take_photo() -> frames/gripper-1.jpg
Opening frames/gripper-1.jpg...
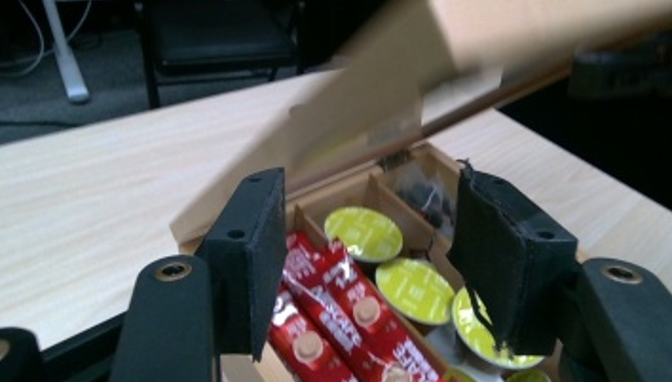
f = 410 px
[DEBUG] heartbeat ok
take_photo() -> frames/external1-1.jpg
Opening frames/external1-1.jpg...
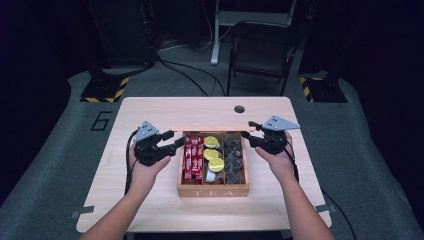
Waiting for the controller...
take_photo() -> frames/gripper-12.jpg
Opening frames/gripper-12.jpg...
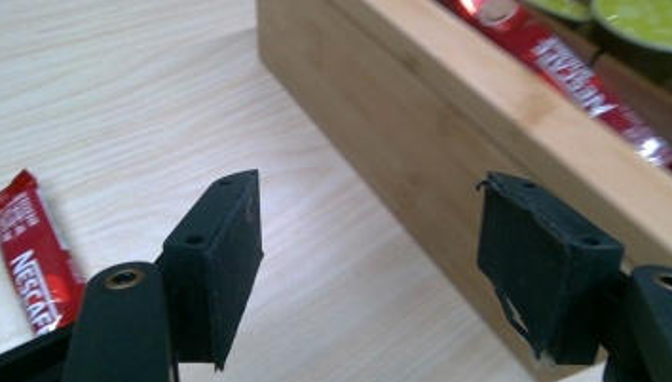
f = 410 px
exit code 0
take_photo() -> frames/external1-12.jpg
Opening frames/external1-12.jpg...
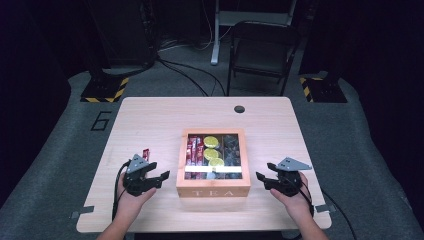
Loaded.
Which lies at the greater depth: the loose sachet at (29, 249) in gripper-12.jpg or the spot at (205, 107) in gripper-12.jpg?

The spot at (205, 107) in gripper-12.jpg.

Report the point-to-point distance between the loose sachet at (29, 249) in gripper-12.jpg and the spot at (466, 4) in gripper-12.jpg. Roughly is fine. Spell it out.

Twenty-one centimetres.

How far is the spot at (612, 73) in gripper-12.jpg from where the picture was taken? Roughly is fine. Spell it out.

Sixteen centimetres.

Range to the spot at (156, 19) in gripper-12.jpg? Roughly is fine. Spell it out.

Twenty-eight centimetres.

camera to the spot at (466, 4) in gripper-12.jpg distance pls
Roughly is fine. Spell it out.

Nineteen centimetres.

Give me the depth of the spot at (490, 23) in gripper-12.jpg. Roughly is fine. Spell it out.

Eighteen centimetres.

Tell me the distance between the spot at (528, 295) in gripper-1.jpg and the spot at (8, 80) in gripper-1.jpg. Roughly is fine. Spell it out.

Two hundred nine centimetres.

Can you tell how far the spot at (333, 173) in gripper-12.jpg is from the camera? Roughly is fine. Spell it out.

Twenty-one centimetres.

